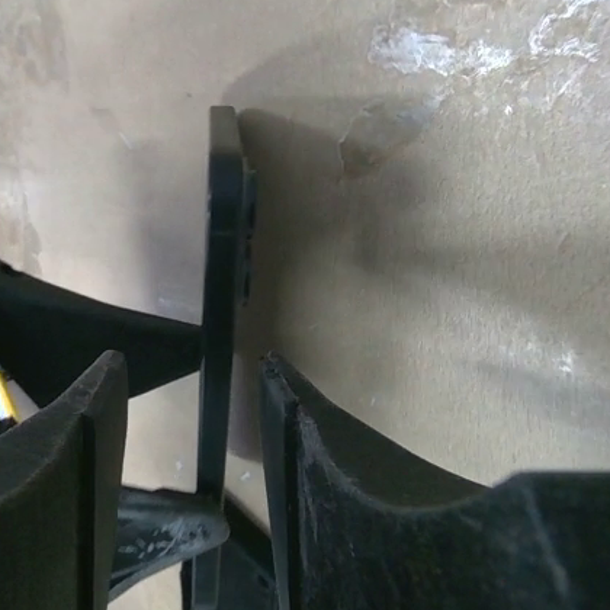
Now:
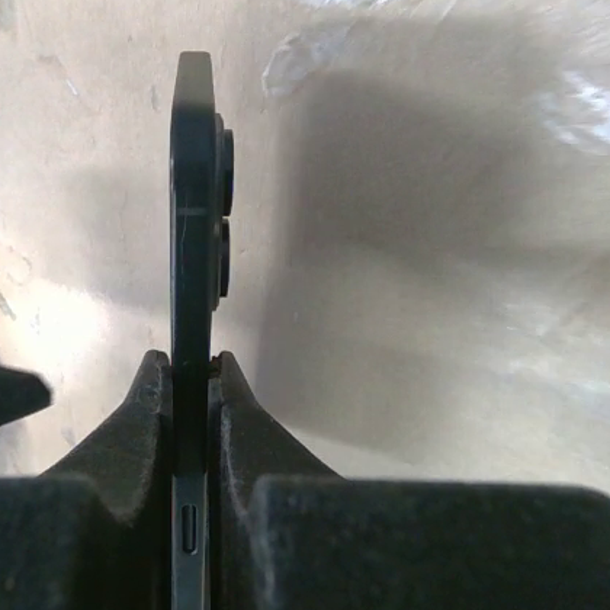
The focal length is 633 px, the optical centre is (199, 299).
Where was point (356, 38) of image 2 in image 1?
[452, 109]
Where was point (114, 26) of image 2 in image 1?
[171, 82]
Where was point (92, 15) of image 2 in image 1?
[148, 69]
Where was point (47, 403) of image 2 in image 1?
hidden
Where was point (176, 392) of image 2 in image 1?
on the gripper
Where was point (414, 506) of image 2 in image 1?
on the gripper
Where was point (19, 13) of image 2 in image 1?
[72, 64]
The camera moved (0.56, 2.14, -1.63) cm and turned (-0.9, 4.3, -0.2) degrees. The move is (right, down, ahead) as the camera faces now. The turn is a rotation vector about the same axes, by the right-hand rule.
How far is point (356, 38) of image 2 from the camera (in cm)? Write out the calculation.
Same point in image 1: (452, 109)
Lens distortion: small
With the camera's turn undone = (452, 109) rotated by (0.9, -4.3, 0.2) degrees = (400, 104)
Shift in y = 104 - 38 = 66 px
Pixels from centre = 104 - 299 = -195 px
Depth = (focal length * move down - pixels from centre * move ahead) / shift = (633 * 2.14 - (-195) * (-1.63)) / 66 = (1354.62 - 317.85) / 66 = 1036.77 / 66 = 15.7 cm
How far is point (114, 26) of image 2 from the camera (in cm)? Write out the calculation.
Same point in image 1: (171, 82)
Lens distortion: small
With the camera's turn undone = (171, 82) rotated by (0.9, -4.3, 0.2) degrees = (124, 69)
Shift in y = 69 - 26 = 43 px
Pixels from centre = 69 - 299 = -230 px
Depth = (focal length * move down - pixels from centre * move ahead) / shift = (633 * 2.14 - (-230) * (-1.63)) / 43 = (1354.62 - 374.9) / 43 = 979.72 / 43 = 22.8 cm
